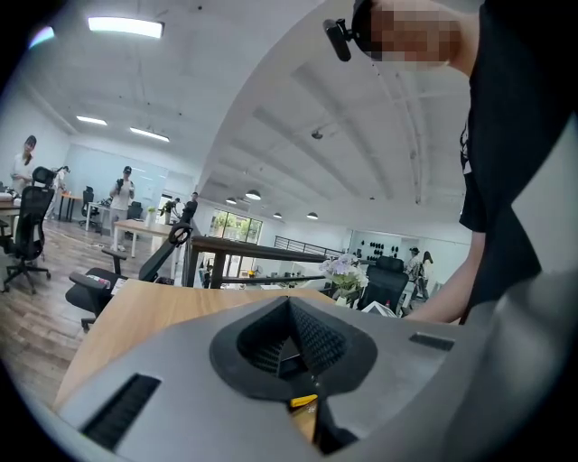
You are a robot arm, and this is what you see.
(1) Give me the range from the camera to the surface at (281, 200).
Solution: 703.5 centimetres
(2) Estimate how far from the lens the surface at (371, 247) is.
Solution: 601.0 centimetres
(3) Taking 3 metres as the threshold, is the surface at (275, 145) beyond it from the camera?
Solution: yes
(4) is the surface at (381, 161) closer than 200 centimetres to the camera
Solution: no
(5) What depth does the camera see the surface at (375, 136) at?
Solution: 237.1 centimetres
